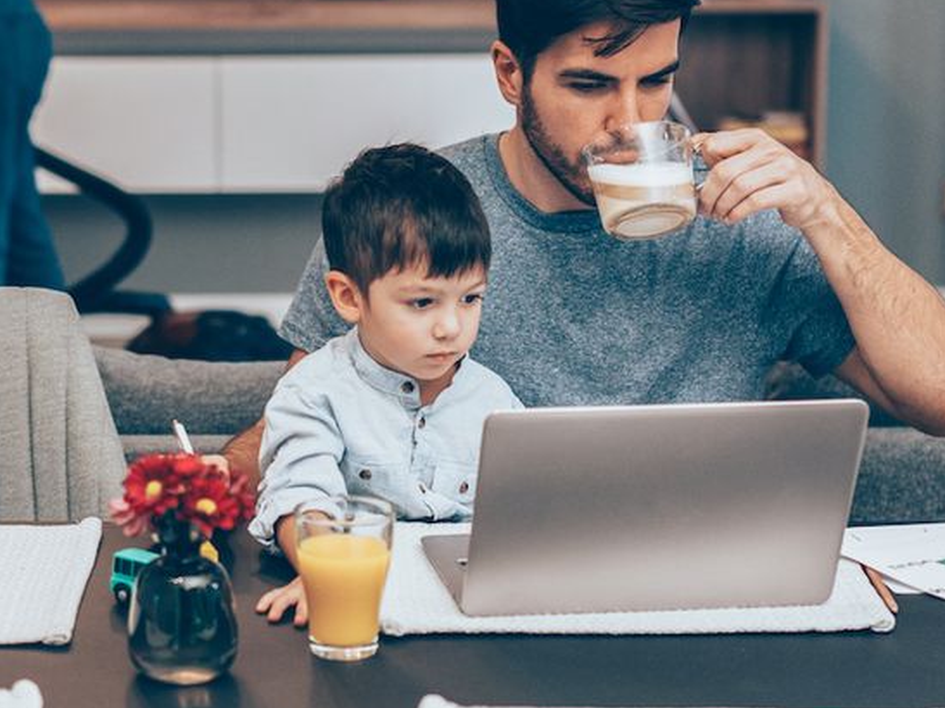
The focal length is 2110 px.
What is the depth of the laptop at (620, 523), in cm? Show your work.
Endpoints: (424, 548), (846, 534)
True size ~ 28.8 cm
Size in pixels = sqrt((846 - 424)**2 + (548 - 534)**2) = 422 px
Distance from the camera = focal length * true size / size in pixels = 2110 * 28.8 / 422 = 144.0 cm
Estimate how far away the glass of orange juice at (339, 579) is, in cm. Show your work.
Endpoints: (347, 498), (346, 662)
True size ~ 10.9 cm
Size in pixels = sqrt((347 - 346)**2 + (662 - 498)**2) = 164 px
Distance from the camera = focal length * true size / size in pixels = 2110 * 10.9 / 164 = 140.2 cm
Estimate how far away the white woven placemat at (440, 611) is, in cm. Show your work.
Endpoints: (387, 579), (878, 582)
True size ~ 34.1 cm
Size in pixels = sqrt((878 - 387)**2 + (582 - 579)**2) = 491 px
Distance from the camera = focal length * true size / size in pixels = 2110 * 34.1 / 491 = 146.5 cm
